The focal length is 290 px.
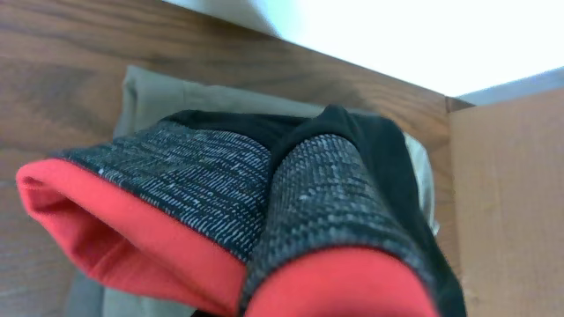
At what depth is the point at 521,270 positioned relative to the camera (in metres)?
0.338

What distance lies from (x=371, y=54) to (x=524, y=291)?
1.089 feet

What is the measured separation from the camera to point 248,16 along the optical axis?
9.09 inches

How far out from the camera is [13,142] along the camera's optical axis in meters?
0.156

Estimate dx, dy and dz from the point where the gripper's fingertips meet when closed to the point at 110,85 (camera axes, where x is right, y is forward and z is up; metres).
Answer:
(-0.109, 0.090, 0.081)

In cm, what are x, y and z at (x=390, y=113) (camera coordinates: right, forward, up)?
(13.5, 34.7, 5.4)

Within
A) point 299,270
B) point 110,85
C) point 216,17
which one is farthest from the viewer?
point 216,17

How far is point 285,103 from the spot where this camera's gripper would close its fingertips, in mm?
172

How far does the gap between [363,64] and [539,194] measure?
25.6 cm

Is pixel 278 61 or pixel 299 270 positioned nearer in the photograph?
pixel 299 270

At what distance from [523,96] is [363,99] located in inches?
8.42

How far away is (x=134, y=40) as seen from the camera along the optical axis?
7.70 inches

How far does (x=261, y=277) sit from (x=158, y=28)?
202 mm

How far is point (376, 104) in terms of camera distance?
1.094ft

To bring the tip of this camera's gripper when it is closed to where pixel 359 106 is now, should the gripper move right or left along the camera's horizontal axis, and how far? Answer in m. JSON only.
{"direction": "right", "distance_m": 0.088}

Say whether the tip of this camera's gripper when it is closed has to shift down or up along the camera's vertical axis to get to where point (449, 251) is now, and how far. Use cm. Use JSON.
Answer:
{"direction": "down", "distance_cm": 9.3}

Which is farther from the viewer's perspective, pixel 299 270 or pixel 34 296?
pixel 34 296

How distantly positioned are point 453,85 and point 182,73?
359 millimetres

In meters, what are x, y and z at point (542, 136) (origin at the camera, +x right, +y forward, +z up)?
(0.311, 0.335, 0.025)

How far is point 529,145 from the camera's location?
0.343 metres

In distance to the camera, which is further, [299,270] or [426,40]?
[426,40]

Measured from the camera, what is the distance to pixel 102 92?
18.2 cm

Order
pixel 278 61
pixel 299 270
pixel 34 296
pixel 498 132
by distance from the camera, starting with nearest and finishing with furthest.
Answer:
pixel 299 270 < pixel 34 296 < pixel 278 61 < pixel 498 132

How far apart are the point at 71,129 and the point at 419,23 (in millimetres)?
274

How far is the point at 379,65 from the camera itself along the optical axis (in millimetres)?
323

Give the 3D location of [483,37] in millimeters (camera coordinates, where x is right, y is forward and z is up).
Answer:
(192, 267, 113)

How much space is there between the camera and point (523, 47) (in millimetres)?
287
